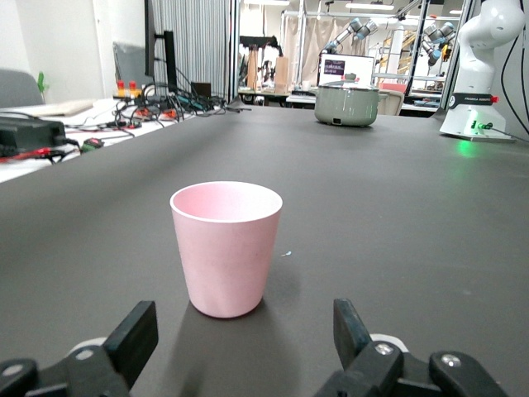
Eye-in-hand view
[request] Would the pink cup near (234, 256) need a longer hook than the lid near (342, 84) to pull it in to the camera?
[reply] no
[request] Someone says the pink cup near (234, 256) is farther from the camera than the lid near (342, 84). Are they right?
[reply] no
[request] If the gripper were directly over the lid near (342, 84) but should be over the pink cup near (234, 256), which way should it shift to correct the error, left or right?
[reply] left
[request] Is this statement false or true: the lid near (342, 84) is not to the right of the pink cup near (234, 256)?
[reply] false
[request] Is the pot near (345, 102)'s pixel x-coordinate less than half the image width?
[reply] no
